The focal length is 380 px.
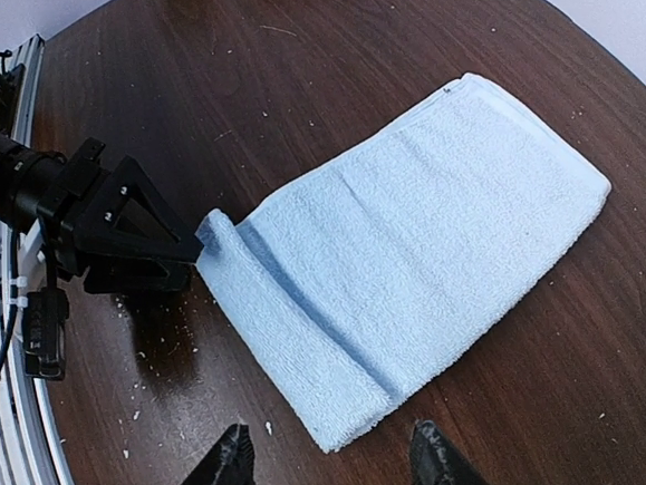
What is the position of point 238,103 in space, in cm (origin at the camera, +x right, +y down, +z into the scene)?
(-8.3, -13.5, 34.5)

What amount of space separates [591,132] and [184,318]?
395 mm

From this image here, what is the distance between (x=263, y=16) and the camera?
40.7 cm

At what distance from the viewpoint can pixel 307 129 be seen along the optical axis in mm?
321

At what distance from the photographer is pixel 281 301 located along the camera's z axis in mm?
244

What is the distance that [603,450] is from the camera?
18.7 centimetres

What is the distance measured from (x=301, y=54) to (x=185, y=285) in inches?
10.32

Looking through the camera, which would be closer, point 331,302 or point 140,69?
point 331,302

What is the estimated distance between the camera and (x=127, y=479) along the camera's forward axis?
0.22m

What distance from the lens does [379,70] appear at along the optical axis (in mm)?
342

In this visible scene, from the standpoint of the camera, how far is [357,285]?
24.7cm

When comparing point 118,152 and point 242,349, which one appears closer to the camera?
point 242,349

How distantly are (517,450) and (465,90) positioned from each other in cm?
28.9

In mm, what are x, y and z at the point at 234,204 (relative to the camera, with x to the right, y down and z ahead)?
(-71, -30, 298)

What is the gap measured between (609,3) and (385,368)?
47.3cm

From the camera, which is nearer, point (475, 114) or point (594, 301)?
point (594, 301)

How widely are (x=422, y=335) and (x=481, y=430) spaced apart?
0.08 meters

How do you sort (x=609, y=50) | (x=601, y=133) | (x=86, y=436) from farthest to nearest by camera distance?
(x=609, y=50) → (x=601, y=133) → (x=86, y=436)

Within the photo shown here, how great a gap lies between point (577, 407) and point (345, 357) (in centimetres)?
16.9

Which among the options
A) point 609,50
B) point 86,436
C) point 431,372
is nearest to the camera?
point 431,372

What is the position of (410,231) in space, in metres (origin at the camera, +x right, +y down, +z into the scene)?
(0.060, -0.008, 0.258)

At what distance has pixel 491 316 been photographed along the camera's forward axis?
0.22 m

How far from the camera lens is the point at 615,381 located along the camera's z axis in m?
0.20
